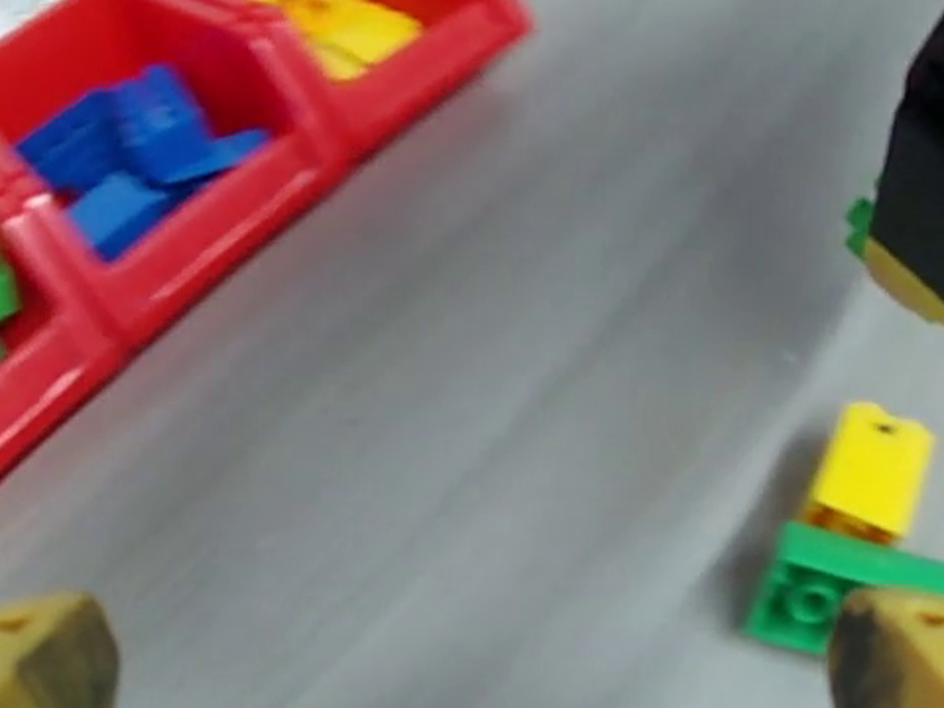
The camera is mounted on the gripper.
Input: Is the loose green brick near (854, 559) situated within 5 inches of the tips of the gripper's fingers, straight-line?
Output: no
Input: The loose yellow brick near (870, 467) left of the hand?
Output: no
